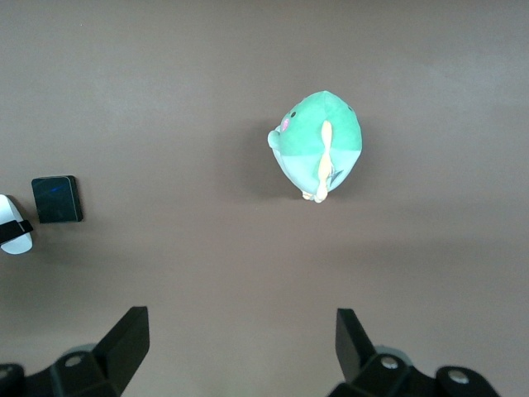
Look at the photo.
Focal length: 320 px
What's the length of the vector from the phone seen at (57, 199) to the mouse seen at (12, 235)? Tell me briefly.
Answer:
Approximately 9.7 cm.
How wide should I open the fingers to get around the phone seen at (57, 199)? Tell me briefly.
Answer:
8.0 cm
How far is the phone seen at (57, 199) from me, looking through this camera? Tell me briefly.
Answer:
56.9 cm or so.
